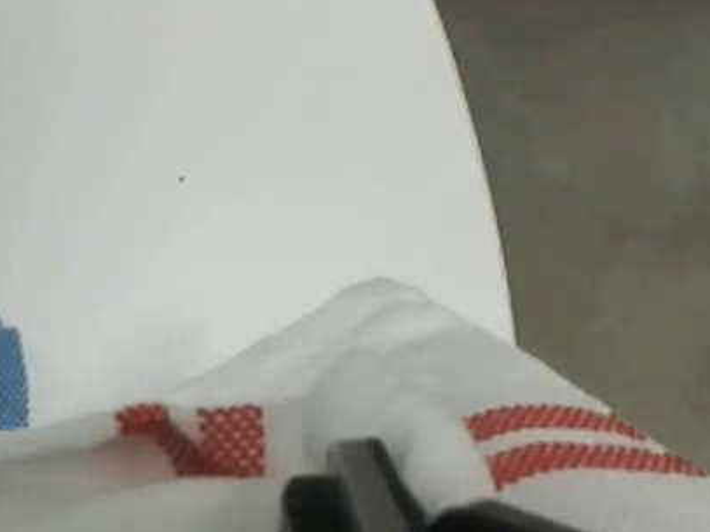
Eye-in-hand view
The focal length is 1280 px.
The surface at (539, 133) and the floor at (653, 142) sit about 0.168 meters from each other.
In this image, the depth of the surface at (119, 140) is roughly 0.372 meters.
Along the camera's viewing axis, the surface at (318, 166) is 0.409 meters out.
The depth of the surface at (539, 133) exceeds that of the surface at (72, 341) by 1.131 meters.
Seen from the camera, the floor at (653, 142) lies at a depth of 1.588 meters.
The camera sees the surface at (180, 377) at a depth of 0.386 meters.
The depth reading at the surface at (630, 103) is 1.565 meters.
